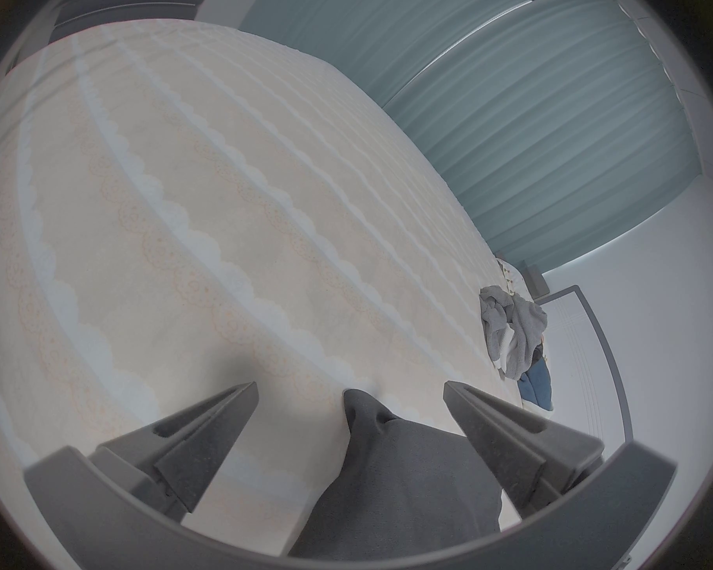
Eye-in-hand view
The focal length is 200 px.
closest to cam between the point at (x=452, y=254) and the point at (x=484, y=401)? The point at (x=484, y=401)
Checking: how far is the point at (x=303, y=286) from my camera right now? Round it. Say it as you would aloud. Fourteen centimetres
distance camera the point at (x=440, y=124)
Round it. Say it as you would aloud. One hundred two centimetres
From this vantage point, how far off is the point at (x=253, y=163)? Round it. Say it as you would aloud. Fifteen centimetres
How far into the scene is the point at (x=471, y=331), counting from the camera? Round it. Say it as you would aloud. Thirty-one centimetres
